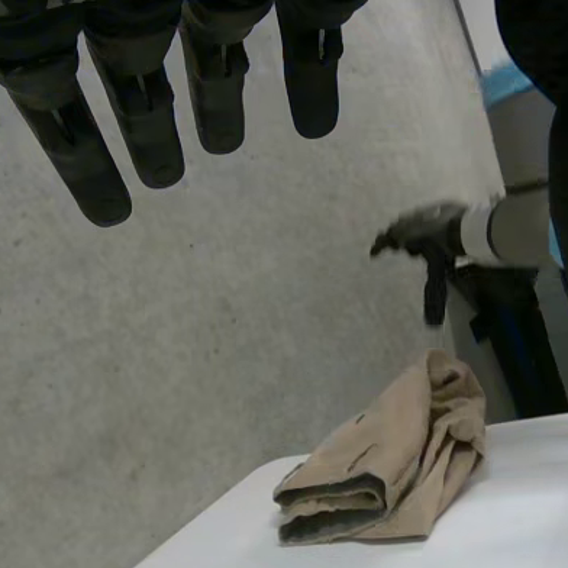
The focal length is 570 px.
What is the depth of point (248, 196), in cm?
110.2
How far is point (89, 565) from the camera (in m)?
0.704
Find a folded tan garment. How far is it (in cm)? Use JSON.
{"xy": [387, 464], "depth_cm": 57.8}
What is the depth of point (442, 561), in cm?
48.6
